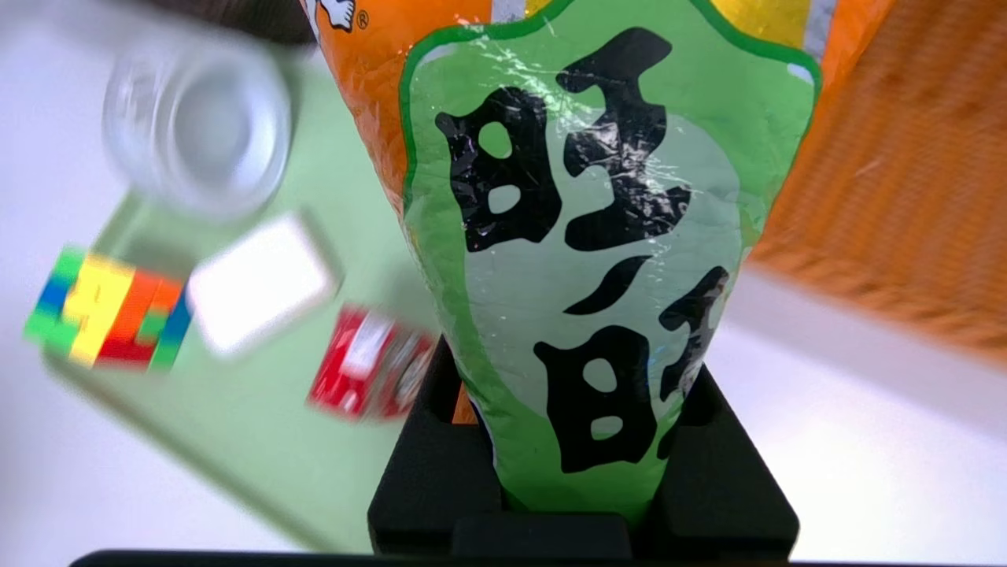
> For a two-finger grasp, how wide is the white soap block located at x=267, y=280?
About 0.085 m, judging by the image.
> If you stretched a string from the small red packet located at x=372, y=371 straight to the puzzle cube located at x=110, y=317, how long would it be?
Straight line: 0.179 m.
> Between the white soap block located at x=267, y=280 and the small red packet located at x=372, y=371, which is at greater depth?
The white soap block.
